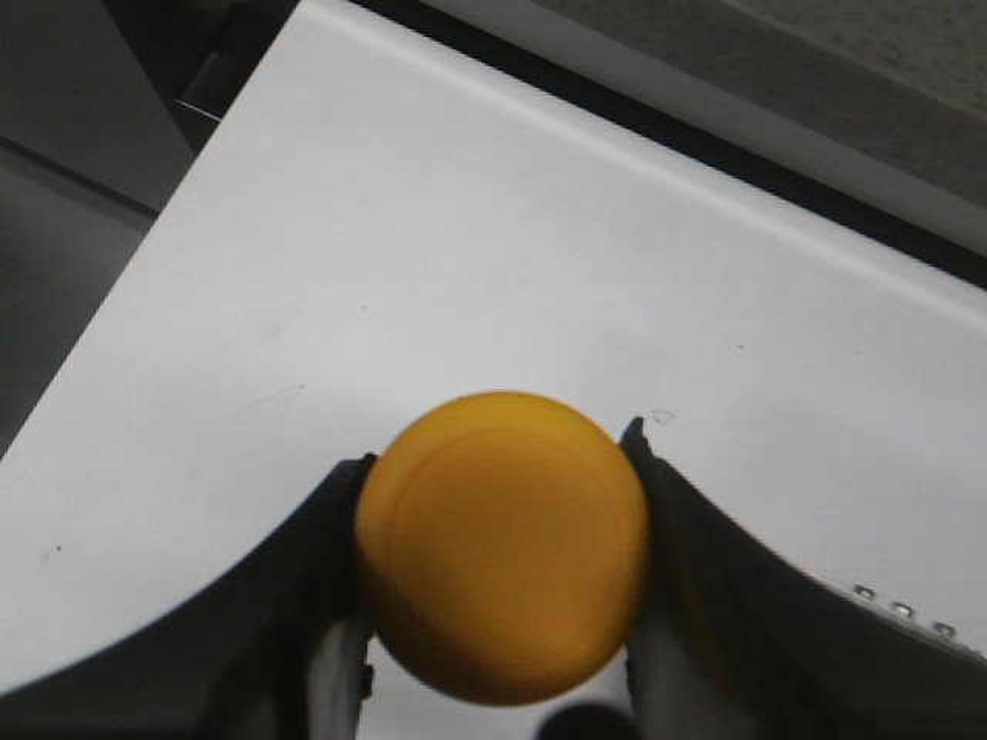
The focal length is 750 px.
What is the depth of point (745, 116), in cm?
31.1
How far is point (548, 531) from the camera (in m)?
0.100
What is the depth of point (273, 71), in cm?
34.1
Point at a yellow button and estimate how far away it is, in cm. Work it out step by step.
Location: (501, 517)
Endpoints: (501, 393), (501, 703)
Span in the image = 703 - 393 = 310 px
Actual span ~ 4.1 cm
Depth = focal length * actual span / span in the image = 750 * 4.1 / 310 = 9.9 cm
